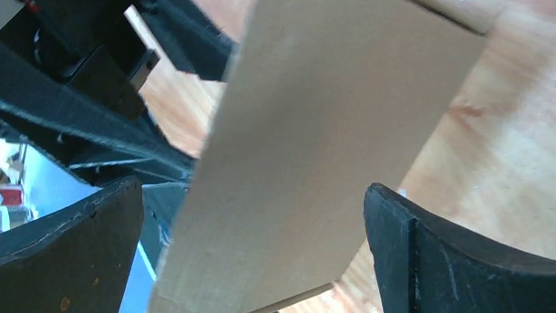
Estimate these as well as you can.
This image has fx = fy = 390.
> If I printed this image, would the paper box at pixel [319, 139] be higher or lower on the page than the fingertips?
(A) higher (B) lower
A
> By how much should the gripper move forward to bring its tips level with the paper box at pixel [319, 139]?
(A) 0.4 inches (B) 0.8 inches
B
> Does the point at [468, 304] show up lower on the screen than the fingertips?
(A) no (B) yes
B
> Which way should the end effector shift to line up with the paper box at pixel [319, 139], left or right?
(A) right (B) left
A
